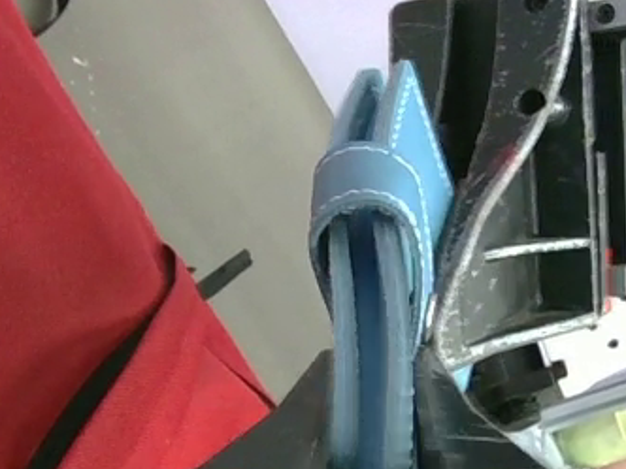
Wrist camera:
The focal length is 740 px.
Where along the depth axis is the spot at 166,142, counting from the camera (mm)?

521

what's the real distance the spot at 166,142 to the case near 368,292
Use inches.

16.8

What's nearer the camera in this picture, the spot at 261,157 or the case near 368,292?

case near 368,292

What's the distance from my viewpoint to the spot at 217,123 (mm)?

587

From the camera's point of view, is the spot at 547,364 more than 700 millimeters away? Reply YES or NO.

NO

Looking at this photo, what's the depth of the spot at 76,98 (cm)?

46.0

